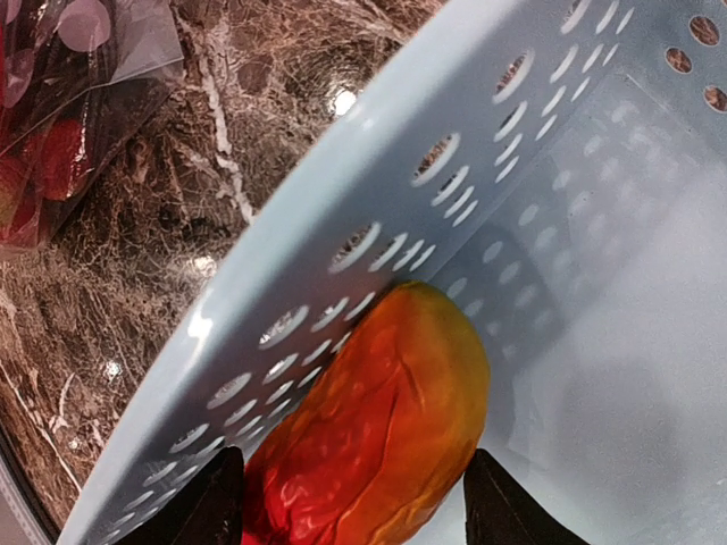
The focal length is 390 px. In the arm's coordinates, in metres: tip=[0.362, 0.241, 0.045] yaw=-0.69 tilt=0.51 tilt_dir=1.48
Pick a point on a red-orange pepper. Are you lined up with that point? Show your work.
Red-orange pepper: pixel (386, 432)
Spot straight below the gripper: (354, 470)
Gap right in the image ≈ 0.012 m
Gap up in the image ≈ 0.020 m
Image right, in the arm's axes = (cos(yaw), sin(yaw)) = (cos(-0.69), sin(-0.69)) = (0.771, -0.637)
Image up, in the arm's axes = (-sin(yaw), cos(yaw)) = (0.637, 0.771)
Move = gap right × image right + gap up × image up = 0.012 × (0.771, -0.637) + 0.020 × (0.637, 0.771) = (0.022, 0.008) m
Goal = tip + move = (0.362, 0.241) + (0.022, 0.008) = (0.384, 0.249) m
Length of the move = √(0.022² + 0.008²) = 0.023 m
Lined up (within 0.02 m)? 0.023 ≥ 0.02, so no
